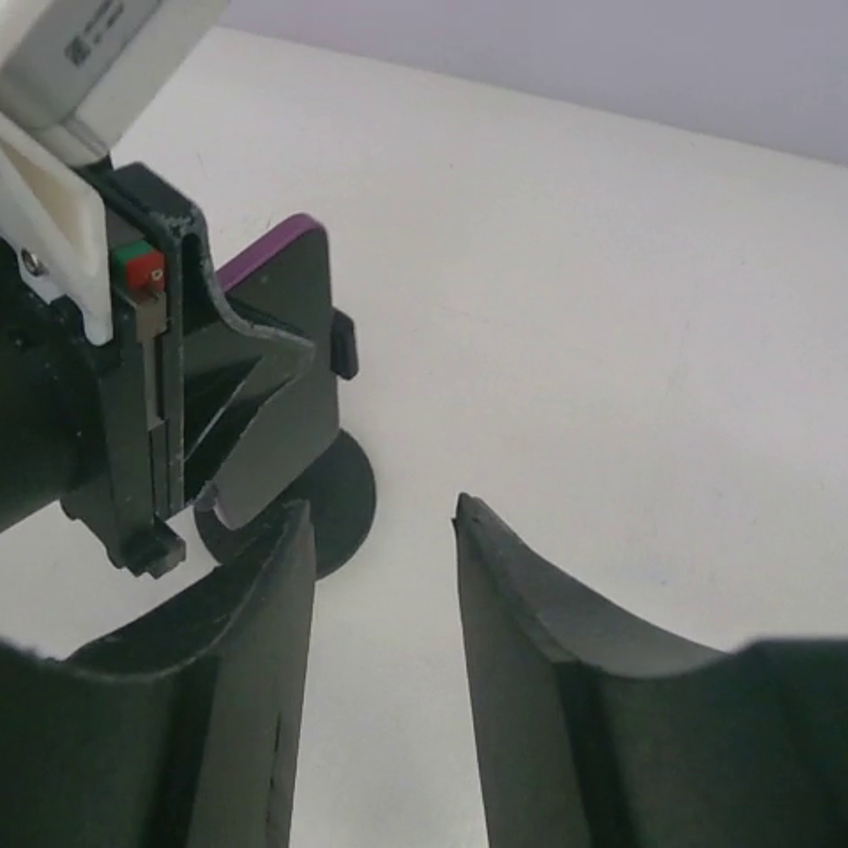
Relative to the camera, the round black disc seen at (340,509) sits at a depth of 16.3 inches.
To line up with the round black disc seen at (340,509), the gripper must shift left.
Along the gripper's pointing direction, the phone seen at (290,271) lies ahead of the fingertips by 3.5 inches.
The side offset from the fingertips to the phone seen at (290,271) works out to 1.2 inches left.
